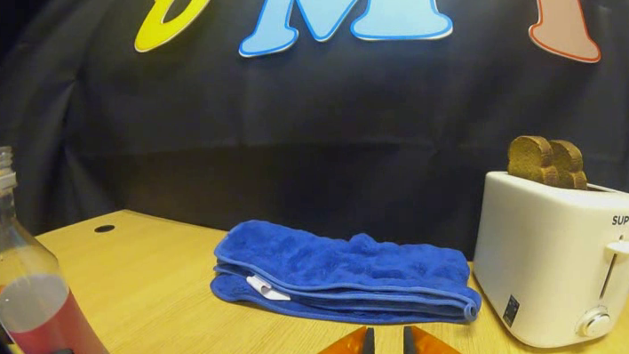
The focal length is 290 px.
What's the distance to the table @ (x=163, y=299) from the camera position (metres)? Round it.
0.28 m
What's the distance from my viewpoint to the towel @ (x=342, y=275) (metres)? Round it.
0.28 m
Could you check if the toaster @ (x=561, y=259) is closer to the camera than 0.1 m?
no
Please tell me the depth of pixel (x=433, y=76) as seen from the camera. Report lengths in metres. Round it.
0.36 m
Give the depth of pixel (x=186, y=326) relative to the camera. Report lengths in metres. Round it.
0.23 m
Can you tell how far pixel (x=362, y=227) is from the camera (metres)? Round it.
0.43 m
